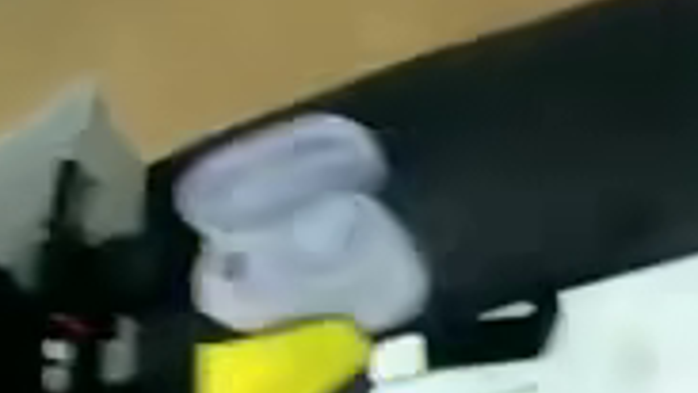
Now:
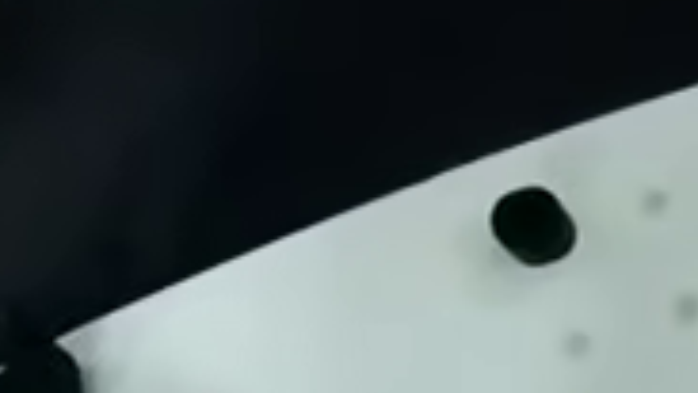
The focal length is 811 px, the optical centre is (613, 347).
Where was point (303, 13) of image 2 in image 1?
[663, 161]
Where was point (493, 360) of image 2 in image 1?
out of view
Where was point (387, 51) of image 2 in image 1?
out of view
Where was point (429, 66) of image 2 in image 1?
out of view
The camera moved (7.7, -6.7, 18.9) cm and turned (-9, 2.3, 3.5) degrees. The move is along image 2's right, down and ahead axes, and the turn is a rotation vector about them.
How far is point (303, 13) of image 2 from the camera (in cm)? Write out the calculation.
Same point in image 1: (663, 161)
Lens distortion: too large to triangulate
Depth ≈ 17.4 cm
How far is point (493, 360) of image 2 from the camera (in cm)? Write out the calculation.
Same point in image 1: out of view, so can't triangulate
Depth ≈ 14.0 cm
